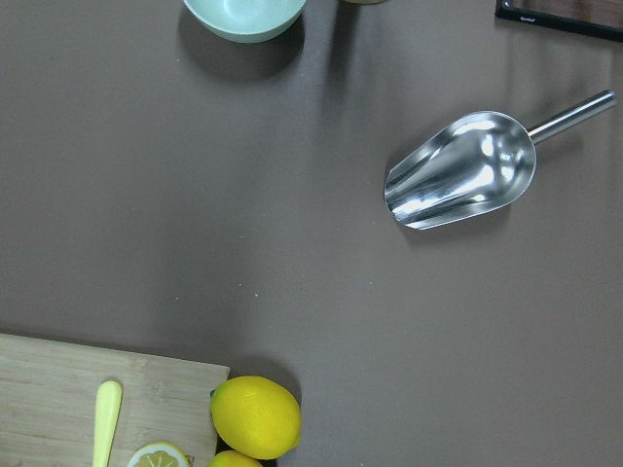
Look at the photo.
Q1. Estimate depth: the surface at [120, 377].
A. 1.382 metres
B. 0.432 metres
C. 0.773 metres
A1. B

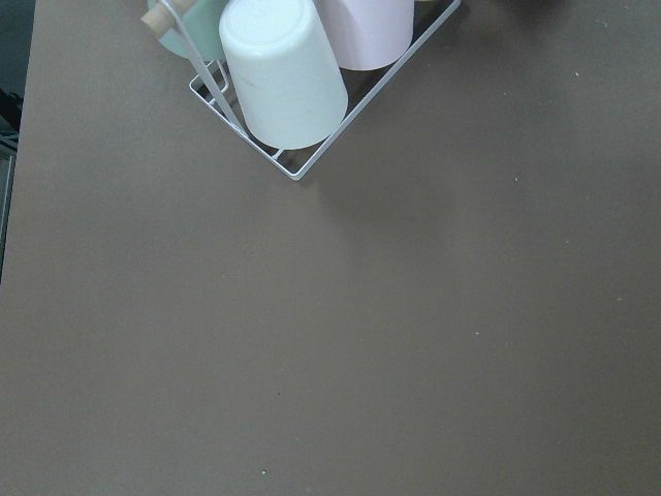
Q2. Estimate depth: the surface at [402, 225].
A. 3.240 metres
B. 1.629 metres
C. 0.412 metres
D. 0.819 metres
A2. C

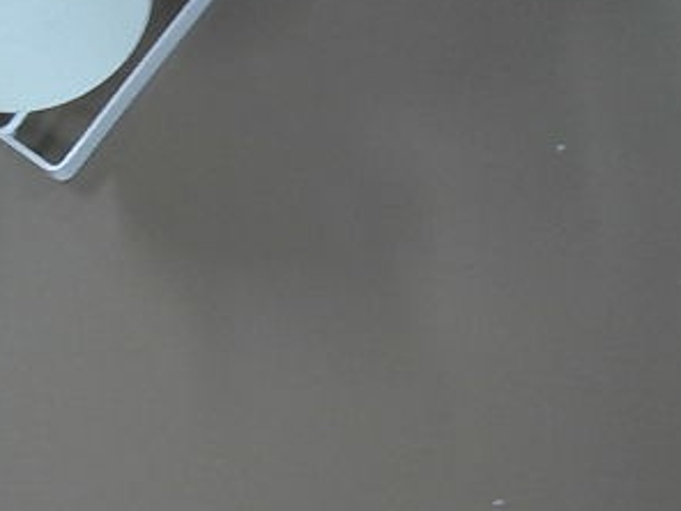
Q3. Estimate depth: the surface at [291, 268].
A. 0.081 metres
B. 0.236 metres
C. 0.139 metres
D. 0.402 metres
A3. D

